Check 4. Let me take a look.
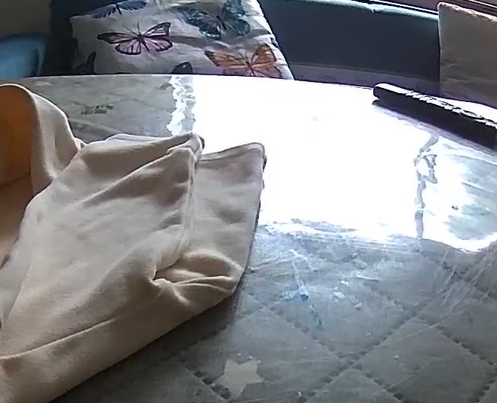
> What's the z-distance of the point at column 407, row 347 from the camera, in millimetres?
~241 mm
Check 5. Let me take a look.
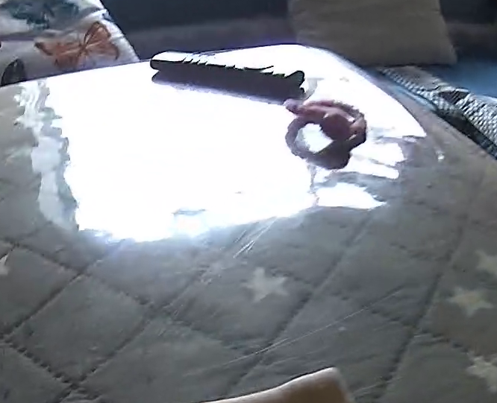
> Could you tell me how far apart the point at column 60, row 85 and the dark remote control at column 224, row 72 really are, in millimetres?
~177 mm
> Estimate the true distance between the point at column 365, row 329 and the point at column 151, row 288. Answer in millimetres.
~103 mm
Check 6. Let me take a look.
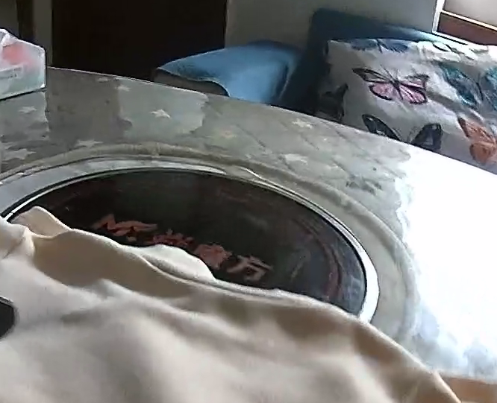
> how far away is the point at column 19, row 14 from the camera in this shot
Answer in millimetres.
~2416 mm
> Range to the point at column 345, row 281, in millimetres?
~325 mm
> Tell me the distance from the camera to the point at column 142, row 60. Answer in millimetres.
~2469 mm
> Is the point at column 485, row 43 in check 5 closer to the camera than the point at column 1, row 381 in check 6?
No
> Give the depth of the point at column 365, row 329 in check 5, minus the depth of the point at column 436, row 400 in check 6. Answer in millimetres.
38 mm
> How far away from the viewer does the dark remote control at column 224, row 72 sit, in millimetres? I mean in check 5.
~546 mm
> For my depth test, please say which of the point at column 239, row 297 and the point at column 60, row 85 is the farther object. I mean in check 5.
The point at column 60, row 85
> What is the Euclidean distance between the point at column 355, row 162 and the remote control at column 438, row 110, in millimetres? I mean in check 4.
~224 mm
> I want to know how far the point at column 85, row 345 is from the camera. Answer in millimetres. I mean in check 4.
~203 mm
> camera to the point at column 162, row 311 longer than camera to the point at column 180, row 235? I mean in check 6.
No
